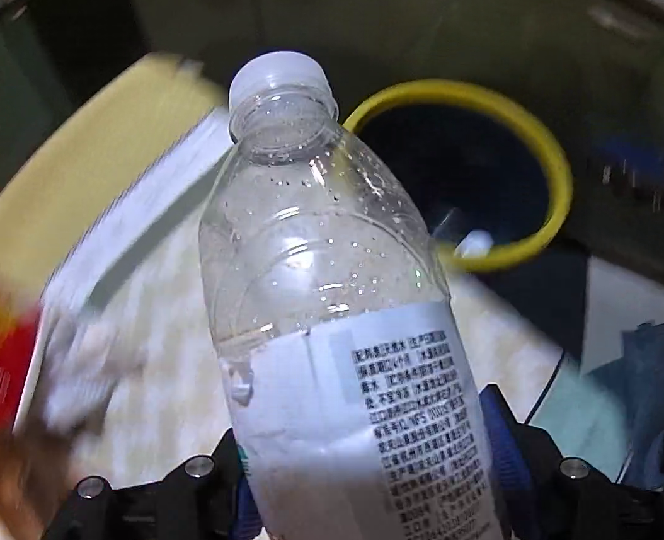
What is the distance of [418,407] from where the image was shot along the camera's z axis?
0.227 feet

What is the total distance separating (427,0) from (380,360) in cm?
74.1

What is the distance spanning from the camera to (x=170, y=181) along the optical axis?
29.7 cm

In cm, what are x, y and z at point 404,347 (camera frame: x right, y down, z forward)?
(1.4, 1.5, 7.2)

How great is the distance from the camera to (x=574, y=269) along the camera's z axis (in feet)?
3.361

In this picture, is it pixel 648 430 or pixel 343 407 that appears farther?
pixel 648 430

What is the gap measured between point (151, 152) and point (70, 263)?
12.0cm

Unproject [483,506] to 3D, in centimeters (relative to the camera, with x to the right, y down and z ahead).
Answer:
(3.1, 5.0, 6.7)

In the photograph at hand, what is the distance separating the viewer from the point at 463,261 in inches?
11.65

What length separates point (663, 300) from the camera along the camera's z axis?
0.947 m

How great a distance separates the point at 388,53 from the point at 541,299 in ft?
2.550

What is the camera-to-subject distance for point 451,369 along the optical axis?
0.077m

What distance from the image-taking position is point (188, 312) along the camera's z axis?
246mm

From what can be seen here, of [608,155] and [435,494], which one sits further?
[608,155]

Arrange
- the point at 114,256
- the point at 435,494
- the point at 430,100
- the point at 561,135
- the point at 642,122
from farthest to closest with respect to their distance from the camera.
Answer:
the point at 561,135 > the point at 642,122 > the point at 430,100 > the point at 114,256 > the point at 435,494

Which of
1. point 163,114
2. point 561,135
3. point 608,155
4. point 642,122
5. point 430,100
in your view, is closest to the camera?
point 608,155

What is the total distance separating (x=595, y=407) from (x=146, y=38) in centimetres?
124.3

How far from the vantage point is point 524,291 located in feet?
3.312

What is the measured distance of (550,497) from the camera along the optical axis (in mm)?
62

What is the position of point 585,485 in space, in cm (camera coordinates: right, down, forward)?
(5.2, 4.5, 5.9)

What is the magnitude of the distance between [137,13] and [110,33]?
0.166 metres

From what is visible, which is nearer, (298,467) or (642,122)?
(298,467)

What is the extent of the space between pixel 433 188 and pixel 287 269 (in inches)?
18.07
